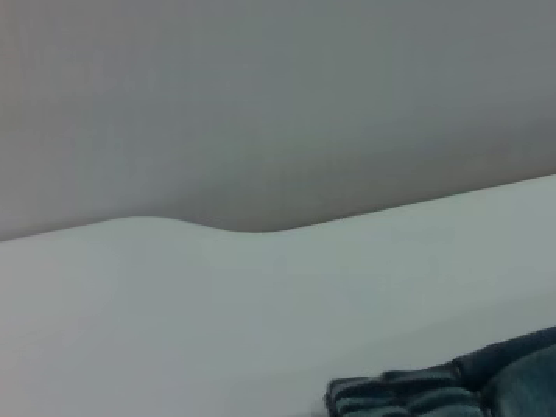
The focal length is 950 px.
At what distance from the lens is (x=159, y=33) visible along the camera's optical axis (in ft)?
1.041

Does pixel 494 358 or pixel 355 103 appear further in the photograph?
pixel 355 103

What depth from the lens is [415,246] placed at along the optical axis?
375 mm

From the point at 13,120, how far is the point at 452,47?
0.165 m

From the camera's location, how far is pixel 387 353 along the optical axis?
33.7 cm

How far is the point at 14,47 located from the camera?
30.5 cm

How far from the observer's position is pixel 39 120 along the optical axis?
33.1cm

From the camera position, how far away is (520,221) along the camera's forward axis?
384 millimetres

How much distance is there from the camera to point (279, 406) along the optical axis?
32.2 cm

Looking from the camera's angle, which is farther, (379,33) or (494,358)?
(379,33)

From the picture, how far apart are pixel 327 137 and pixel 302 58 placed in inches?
1.76

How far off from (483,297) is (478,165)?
0.083 m

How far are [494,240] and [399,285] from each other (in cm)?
4.6

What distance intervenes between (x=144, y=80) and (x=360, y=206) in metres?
0.126

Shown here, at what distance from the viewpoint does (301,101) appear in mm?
360

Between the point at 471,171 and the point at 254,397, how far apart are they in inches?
6.15

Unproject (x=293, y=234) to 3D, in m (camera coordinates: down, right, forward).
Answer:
(0.010, 0.006, 0.381)

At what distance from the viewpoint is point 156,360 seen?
336 mm

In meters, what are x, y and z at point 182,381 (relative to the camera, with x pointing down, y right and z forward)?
(0.060, -0.033, 0.329)

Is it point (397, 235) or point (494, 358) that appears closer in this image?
point (494, 358)

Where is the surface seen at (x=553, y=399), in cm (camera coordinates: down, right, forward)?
(5.1, 7.3, 25.7)
